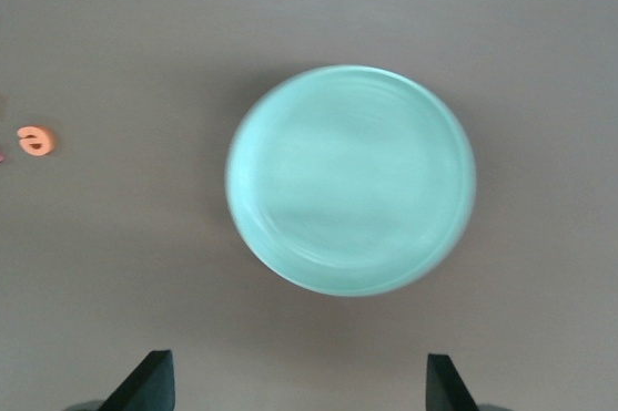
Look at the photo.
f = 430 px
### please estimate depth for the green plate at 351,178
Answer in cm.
37.0 centimeters

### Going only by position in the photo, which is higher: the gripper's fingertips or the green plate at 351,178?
the green plate at 351,178

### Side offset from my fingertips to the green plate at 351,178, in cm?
right by 2.9 centimeters

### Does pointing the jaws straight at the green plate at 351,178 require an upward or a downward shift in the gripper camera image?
up

